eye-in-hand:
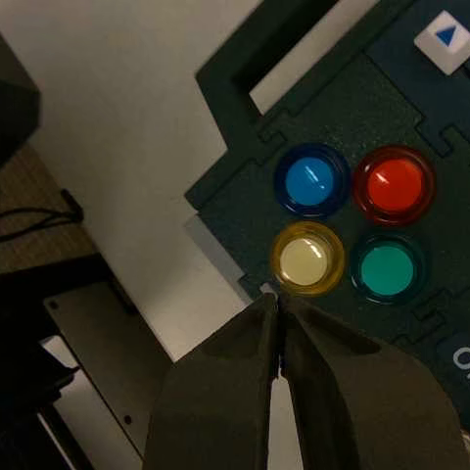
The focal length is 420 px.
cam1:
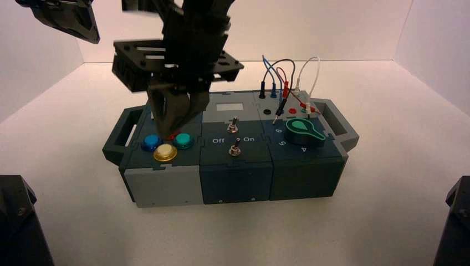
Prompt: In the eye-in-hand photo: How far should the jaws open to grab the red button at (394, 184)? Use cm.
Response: My estimate is 3.2 centimeters.

